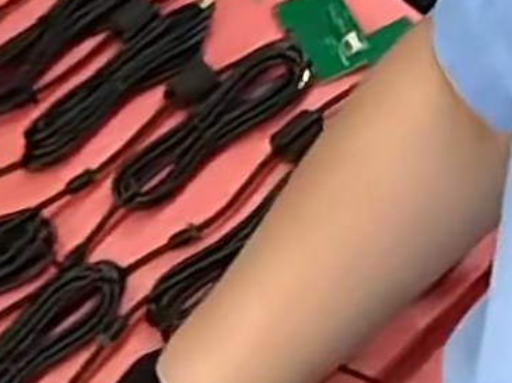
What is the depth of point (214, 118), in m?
0.659
